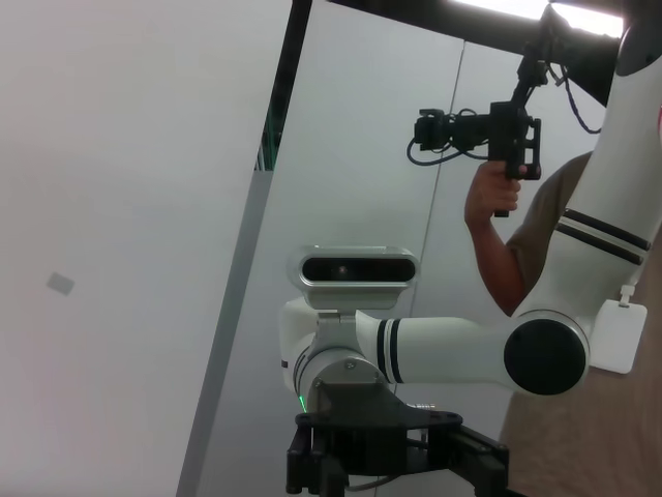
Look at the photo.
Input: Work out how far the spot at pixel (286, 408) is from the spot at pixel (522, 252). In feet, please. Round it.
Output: about 2 feet
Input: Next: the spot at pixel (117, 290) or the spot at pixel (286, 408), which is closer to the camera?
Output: the spot at pixel (117, 290)
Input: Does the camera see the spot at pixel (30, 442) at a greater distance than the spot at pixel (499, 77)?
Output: nope
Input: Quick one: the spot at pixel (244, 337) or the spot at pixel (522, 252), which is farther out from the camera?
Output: the spot at pixel (244, 337)
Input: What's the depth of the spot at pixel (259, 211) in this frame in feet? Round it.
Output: about 5 feet
